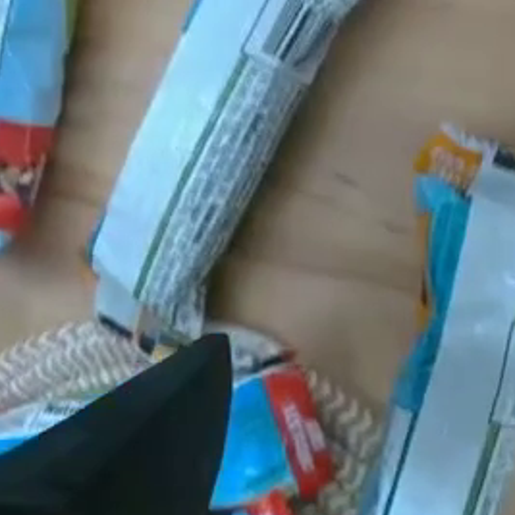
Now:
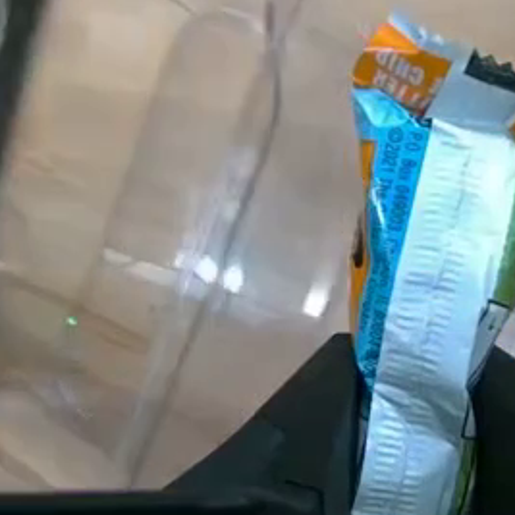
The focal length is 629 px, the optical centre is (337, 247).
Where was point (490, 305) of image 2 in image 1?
moved
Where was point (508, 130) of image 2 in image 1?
moved
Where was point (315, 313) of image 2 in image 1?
out of view
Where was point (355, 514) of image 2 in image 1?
moved
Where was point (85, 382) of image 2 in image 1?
out of view
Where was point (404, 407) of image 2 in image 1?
moved
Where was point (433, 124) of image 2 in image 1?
moved
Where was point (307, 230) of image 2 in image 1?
out of view
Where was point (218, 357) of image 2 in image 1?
out of view
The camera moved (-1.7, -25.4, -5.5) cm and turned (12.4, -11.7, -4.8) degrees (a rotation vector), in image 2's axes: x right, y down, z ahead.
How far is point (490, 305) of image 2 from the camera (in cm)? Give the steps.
Same point in image 1: it moved, so can't triangulate
Depth by eye: about 9.0 cm
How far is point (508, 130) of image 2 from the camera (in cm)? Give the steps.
Same point in image 1: it moved, so can't triangulate
Depth by eye: about 9.3 cm
